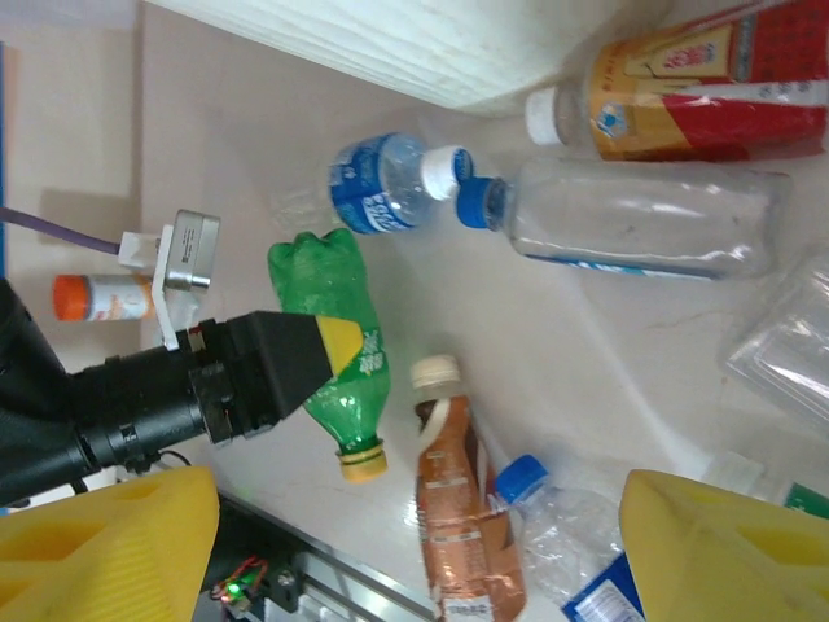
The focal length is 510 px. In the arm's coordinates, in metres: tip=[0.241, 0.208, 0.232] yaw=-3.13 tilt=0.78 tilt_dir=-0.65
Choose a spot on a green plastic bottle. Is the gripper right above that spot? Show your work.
Green plastic bottle: pixel (317, 272)
Where the gripper would land: (675, 371)
Offset right in the picture ~ -0.204 m
Offset up in the picture ~ 0.055 m
Picture right, in the arm's axes = (cos(yaw), sin(yaw)) = (cos(-3.13), sin(-3.13)) = (-1.000, -0.012)
Picture up, in the arm's axes = (-sin(yaw), cos(yaw)) = (0.012, -1.000)
Move = offset right * picture right + offset up * picture up = -0.204 * (-1.000, -0.012) + 0.055 * (0.012, -1.000) = (0.205, -0.053) m
Goal = tip + move = (0.241, 0.208) + (0.205, -0.053) = (0.446, 0.155) m
Length of the move = sqrt(0.205**2 + (-0.053)**2) = 0.212 m
Lined up (within 0.02 m)? 0.212 >= 0.02, so no
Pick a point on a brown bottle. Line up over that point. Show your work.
Brown bottle: pixel (470, 553)
Where the gripper would land: (675, 371)
Offset right in the picture ~ -0.093 m
Offset up in the picture ~ -0.107 m
Picture right, in the arm's axes = (cos(yaw), sin(yaw)) = (cos(-3.13), sin(-3.13)) = (-1.000, -0.012)
Picture up, in the arm's axes = (-sin(yaw), cos(yaw)) = (0.012, -1.000)
Move = offset right * picture right + offset up * picture up = -0.093 * (-1.000, -0.012) + (-0.107) * (0.012, -1.000) = (0.092, 0.108) m
Goal = tip + move = (0.241, 0.208) + (0.092, 0.108) = (0.333, 0.316) m
Length of the move = sqrt(0.092**2 + 0.108**2) = 0.142 m
Lined up before the move (within 0.02 m)? 0.142 >= 0.02, so no
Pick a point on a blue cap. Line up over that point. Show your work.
Blue cap: pixel (522, 478)
Where the gripper would land: (675, 371)
Offset right in the picture ~ -0.074 m
Offset up in the picture ~ -0.065 m
Picture right, in the arm's axes = (cos(yaw), sin(yaw)) = (cos(-3.13), sin(-3.13)) = (-1.000, -0.012)
Picture up, in the arm's axes = (-sin(yaw), cos(yaw)) = (0.012, -1.000)
Move = offset right * picture right + offset up * picture up = -0.074 * (-1.000, -0.012) + (-0.065) * (0.012, -1.000) = (0.073, 0.066) m
Goal = tip + move = (0.241, 0.208) + (0.073, 0.066) = (0.314, 0.274) m
Length of the move = sqrt(0.073**2 + 0.066**2) = 0.098 m
Lined up before the move (within 0.02 m)? 0.098 >= 0.02, so no
